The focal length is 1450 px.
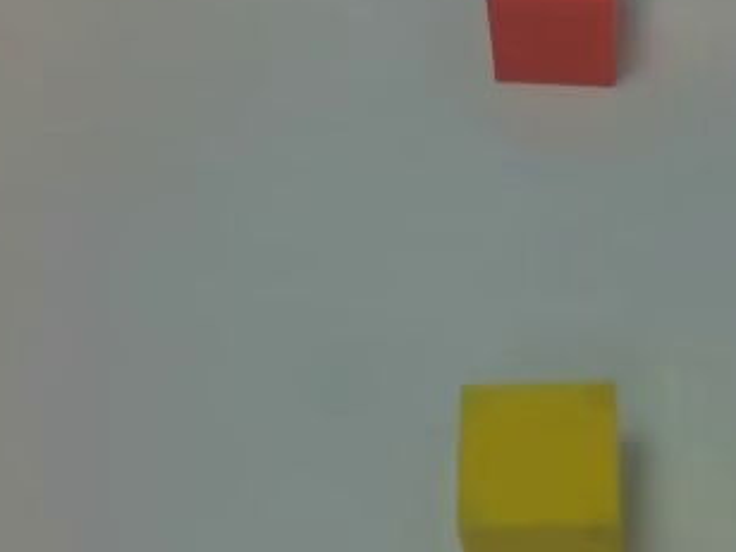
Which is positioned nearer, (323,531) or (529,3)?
(323,531)

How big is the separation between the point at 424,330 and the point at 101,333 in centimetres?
9.7

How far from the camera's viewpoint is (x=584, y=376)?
414 mm

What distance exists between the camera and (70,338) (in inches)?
17.60

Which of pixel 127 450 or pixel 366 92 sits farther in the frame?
pixel 366 92

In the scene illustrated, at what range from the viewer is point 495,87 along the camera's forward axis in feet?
1.609

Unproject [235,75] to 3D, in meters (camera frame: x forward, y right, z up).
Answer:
(0.509, -0.045, 0.069)

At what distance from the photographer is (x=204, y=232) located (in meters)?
0.466

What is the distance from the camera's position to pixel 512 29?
1.542ft

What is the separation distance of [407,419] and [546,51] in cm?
13.8

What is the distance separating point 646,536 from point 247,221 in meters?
0.166

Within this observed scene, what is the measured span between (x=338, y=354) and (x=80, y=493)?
0.082 m

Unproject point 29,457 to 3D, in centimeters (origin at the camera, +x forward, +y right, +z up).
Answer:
(42.3, -9.5, -5.2)

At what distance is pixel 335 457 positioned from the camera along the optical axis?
408 millimetres

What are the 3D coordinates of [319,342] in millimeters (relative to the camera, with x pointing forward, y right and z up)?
(434, -15, -20)

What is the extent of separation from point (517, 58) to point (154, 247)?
133mm

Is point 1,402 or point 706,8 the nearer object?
point 1,402

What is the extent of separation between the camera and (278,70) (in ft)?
1.667

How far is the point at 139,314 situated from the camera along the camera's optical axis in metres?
0.449

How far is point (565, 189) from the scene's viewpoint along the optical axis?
1.504 ft

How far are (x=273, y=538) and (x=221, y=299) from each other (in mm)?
85
